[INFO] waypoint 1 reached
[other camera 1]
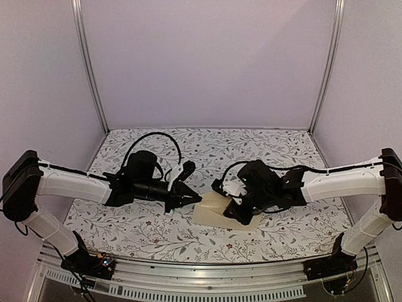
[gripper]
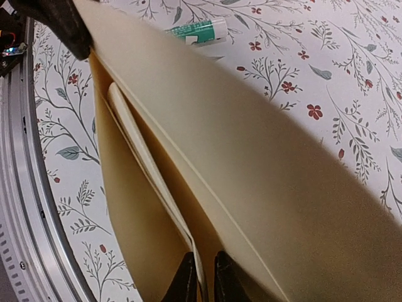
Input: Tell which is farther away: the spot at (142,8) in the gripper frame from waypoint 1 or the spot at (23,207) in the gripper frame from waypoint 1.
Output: the spot at (142,8) in the gripper frame from waypoint 1
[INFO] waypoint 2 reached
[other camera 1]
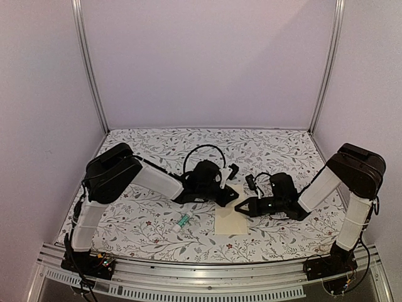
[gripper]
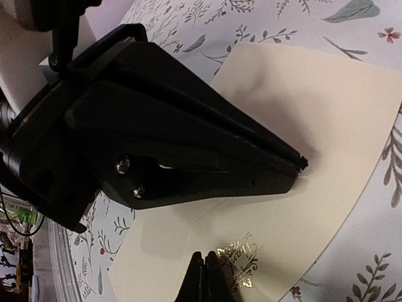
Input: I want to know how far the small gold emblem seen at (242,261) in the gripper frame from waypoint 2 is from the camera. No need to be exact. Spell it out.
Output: nine centimetres
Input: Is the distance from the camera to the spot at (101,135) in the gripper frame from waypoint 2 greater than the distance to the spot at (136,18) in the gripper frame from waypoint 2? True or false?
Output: false
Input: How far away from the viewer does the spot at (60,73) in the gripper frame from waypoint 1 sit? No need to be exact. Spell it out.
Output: twenty-two centimetres
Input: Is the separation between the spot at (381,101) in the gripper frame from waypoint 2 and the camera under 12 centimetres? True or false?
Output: true
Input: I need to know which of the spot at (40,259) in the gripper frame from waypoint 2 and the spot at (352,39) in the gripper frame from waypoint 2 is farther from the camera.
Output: the spot at (40,259) in the gripper frame from waypoint 2
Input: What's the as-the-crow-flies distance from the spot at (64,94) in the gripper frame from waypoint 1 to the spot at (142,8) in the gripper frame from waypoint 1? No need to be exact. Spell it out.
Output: fifteen centimetres
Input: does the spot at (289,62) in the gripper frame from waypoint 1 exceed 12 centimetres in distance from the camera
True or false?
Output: true
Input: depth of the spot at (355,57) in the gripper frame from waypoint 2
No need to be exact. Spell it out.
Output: eight centimetres
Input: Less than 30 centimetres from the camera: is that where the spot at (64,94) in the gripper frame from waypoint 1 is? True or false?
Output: true
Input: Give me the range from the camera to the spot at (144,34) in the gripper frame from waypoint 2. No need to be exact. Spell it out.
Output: ten centimetres
